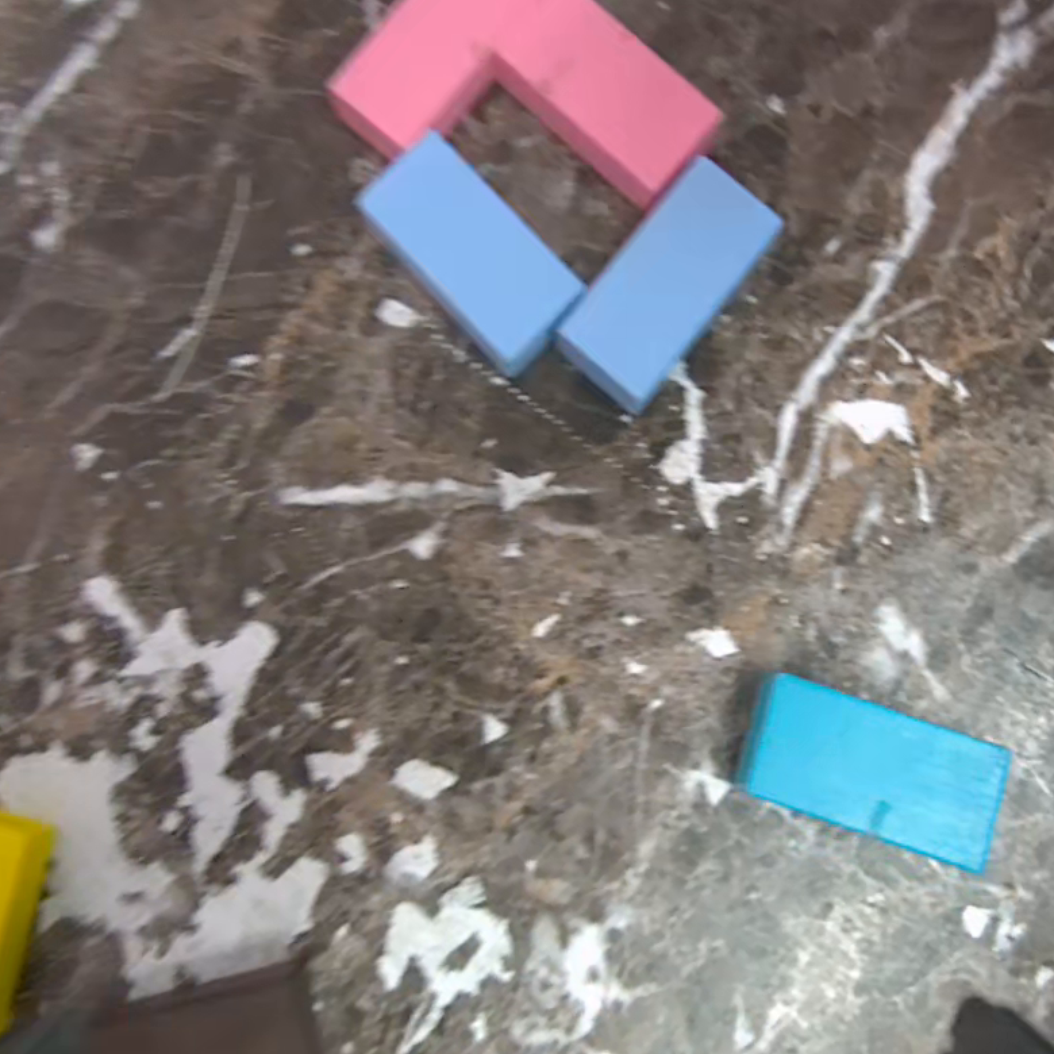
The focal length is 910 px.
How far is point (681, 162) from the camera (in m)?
0.246
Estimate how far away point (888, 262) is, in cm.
25.4
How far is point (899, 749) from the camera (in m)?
0.224
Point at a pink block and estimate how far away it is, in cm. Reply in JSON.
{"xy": [418, 73], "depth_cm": 25.1}
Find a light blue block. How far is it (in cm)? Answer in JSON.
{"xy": [499, 281], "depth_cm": 24.3}
